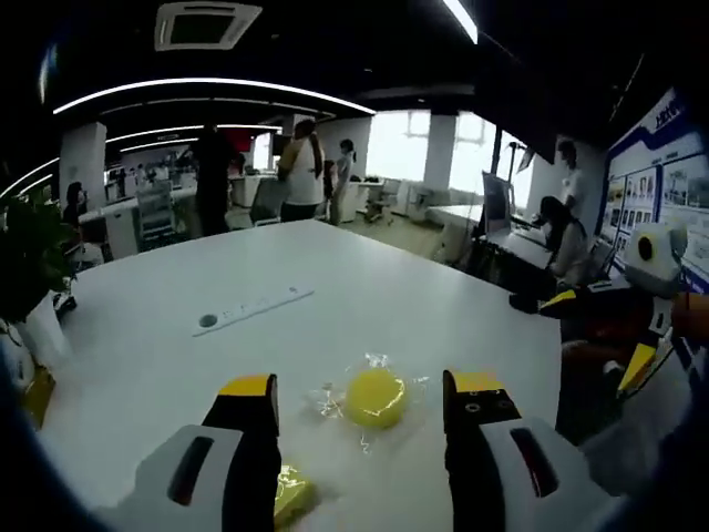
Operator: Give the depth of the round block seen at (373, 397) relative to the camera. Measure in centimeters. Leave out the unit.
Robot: 25
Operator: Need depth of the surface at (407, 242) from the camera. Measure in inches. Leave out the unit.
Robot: 147
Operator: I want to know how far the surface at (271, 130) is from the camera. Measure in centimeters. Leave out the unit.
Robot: 565
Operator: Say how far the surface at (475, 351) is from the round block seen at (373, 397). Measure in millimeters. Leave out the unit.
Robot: 242
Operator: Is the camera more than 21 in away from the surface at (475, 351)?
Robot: no
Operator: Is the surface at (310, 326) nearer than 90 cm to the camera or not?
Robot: yes
